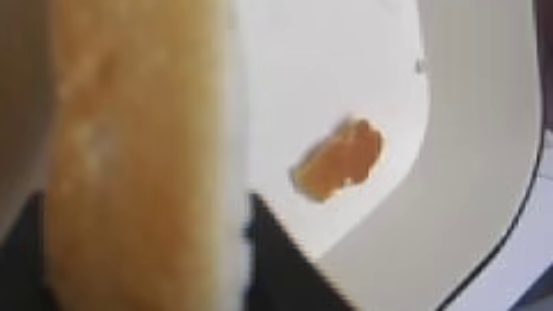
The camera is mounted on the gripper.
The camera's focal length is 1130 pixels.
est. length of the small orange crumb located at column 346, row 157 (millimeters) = 22
